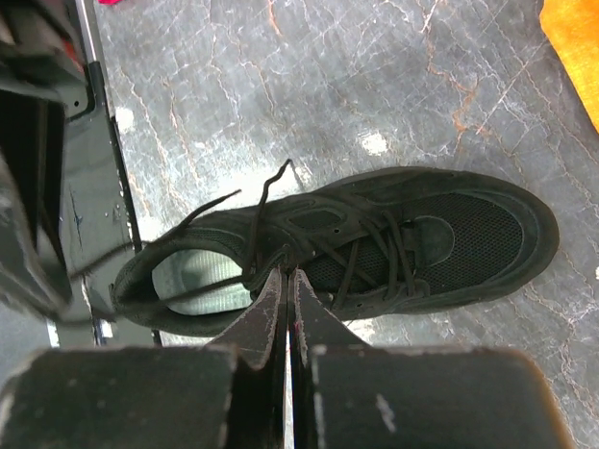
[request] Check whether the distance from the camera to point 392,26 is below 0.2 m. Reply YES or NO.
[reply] NO
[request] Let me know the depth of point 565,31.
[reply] around 219 mm
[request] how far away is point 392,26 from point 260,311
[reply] around 277 mm
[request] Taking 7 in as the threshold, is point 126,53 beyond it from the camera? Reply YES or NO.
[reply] YES
